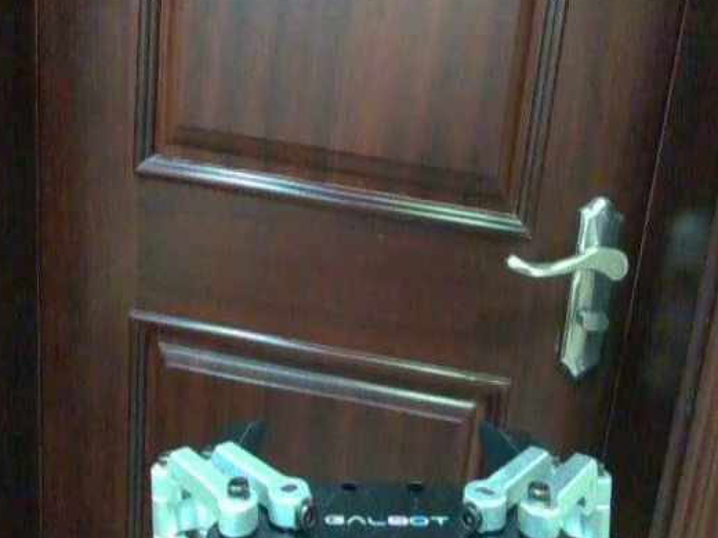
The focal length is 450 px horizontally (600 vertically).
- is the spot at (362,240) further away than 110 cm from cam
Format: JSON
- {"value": false}
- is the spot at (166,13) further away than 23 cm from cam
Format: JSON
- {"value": true}
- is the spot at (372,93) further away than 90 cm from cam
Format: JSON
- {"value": false}
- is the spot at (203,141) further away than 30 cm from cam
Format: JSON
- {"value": true}
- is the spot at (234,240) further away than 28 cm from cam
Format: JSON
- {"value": true}
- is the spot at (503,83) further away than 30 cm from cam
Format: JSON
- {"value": true}
